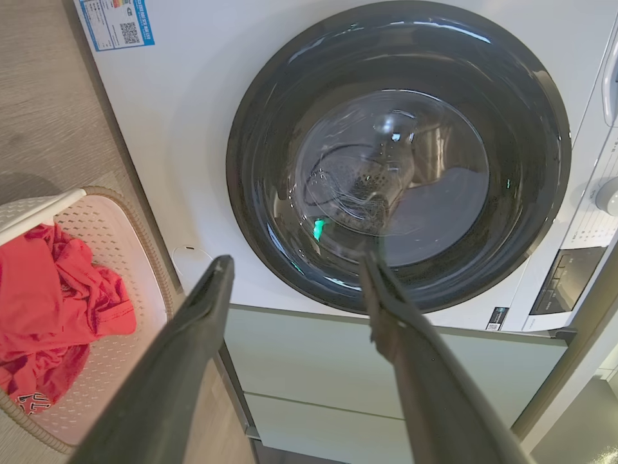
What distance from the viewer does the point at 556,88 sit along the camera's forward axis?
337 mm

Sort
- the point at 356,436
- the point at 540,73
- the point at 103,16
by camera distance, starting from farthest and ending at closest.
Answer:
the point at 356,436, the point at 103,16, the point at 540,73

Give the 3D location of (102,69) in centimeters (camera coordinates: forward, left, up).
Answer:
(47.9, 32.8, 25.9)

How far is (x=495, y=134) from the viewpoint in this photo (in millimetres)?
397

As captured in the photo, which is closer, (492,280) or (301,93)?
(301,93)

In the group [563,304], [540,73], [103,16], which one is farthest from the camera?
[563,304]

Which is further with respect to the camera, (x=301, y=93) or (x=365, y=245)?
(x=365, y=245)

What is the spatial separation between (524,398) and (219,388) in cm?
84.3

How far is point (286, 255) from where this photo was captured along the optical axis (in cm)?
56.2

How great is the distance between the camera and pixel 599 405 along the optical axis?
1204 mm

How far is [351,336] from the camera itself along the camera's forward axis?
28.57 inches

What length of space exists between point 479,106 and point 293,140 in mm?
248

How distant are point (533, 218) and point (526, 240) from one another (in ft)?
0.12

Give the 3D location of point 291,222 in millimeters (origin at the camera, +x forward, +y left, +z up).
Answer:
(537, 29, 17)

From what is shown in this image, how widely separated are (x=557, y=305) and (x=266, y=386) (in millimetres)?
786

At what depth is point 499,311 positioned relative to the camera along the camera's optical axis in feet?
1.90

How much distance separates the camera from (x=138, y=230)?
42.9 centimetres

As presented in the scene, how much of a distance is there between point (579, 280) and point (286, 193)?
0.50 meters

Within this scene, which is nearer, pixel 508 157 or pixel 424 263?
pixel 508 157

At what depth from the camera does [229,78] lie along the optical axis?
439mm

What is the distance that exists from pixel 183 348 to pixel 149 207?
0.66m

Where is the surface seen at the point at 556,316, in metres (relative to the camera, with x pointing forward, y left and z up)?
(0.563, -0.445, -0.153)

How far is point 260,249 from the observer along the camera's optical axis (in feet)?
1.84
